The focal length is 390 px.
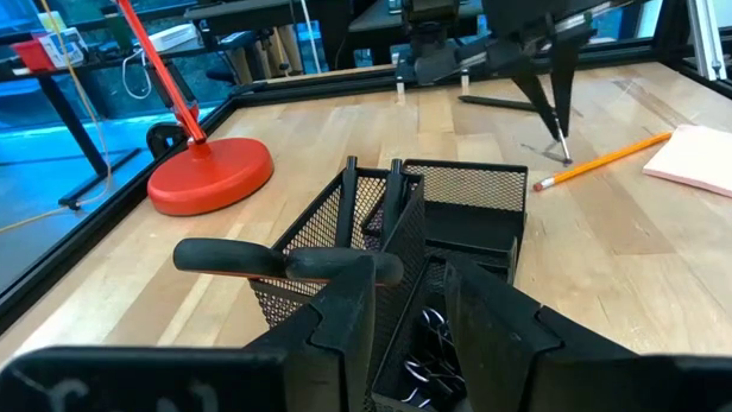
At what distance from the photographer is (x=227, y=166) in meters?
0.440

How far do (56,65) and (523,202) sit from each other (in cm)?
230.0

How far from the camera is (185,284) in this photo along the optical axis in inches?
12.72

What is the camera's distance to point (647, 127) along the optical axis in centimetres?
42.6

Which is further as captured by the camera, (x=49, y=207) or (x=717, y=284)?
(x=49, y=207)

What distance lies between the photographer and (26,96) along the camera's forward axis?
9.990ft

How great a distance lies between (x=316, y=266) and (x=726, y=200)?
36.7 cm

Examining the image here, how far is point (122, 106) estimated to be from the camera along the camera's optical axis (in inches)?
121.34

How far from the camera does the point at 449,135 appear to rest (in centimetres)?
48.3

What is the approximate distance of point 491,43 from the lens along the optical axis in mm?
300

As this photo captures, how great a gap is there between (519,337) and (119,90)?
3.667 m

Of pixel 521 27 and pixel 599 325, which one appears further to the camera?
pixel 521 27

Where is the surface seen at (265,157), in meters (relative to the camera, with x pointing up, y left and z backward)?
(0.058, 0.119, -0.457)

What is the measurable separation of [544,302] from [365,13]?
3.049 ft

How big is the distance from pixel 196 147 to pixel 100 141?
2.994 meters

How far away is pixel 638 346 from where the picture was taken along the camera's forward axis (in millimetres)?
217

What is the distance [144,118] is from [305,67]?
5.024ft

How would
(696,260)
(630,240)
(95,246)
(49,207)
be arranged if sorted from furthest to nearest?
(49,207) → (95,246) → (630,240) → (696,260)

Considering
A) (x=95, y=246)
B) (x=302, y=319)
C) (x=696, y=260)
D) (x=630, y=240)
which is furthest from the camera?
(x=95, y=246)

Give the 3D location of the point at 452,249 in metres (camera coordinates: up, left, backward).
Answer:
(-0.029, -0.056, -0.251)

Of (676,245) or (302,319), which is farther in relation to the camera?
(676,245)

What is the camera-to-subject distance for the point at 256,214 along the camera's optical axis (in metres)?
0.399

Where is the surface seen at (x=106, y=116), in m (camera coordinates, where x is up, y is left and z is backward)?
(0.731, 2.130, -3.140)
